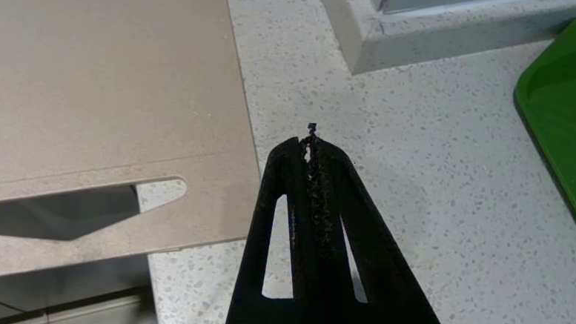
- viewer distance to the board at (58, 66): 325 millimetres
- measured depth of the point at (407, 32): 327 millimetres
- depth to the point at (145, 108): 318 millimetres
